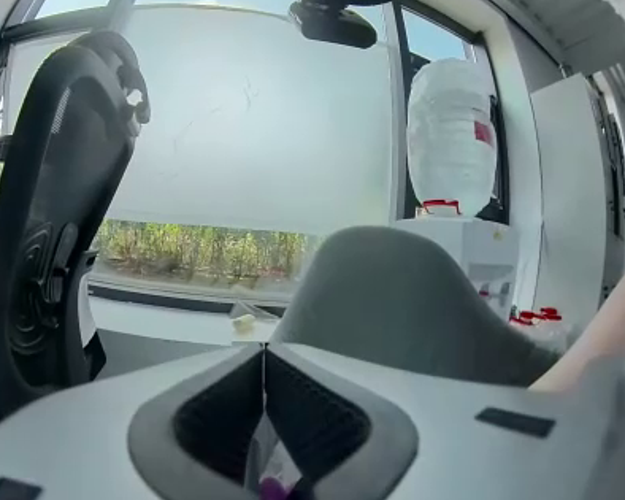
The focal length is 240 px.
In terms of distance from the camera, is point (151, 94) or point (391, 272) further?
point (151, 94)

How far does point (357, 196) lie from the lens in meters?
1.216

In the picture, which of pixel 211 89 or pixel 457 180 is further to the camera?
pixel 211 89

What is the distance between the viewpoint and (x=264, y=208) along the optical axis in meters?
1.070

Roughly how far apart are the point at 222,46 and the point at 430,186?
118.4 cm

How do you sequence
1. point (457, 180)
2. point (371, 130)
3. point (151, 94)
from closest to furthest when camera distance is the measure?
point (457, 180) → point (151, 94) → point (371, 130)

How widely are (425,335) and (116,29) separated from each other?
71.46 inches

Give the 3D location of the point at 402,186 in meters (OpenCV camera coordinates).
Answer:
(0.477, -0.322, 1.234)

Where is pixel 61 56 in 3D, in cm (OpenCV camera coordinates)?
(-30.5, -24.4, 13.7)

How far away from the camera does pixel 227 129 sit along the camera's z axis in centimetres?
97.7

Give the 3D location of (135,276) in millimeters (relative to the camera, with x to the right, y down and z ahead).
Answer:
(-858, 156, 981)

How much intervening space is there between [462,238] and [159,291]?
113.0 cm

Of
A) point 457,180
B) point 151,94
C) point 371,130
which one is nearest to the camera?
point 457,180

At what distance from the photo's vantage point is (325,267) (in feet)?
1.125

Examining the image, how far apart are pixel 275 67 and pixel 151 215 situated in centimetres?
97.1

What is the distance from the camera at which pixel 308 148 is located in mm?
1110

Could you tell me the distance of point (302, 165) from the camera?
43.62 inches

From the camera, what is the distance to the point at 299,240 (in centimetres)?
117.0

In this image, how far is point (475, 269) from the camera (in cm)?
55.0

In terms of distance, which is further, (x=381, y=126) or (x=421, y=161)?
(x=381, y=126)

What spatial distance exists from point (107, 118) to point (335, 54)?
1293 mm

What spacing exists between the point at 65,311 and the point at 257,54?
134.3 cm

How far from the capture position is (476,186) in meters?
0.617
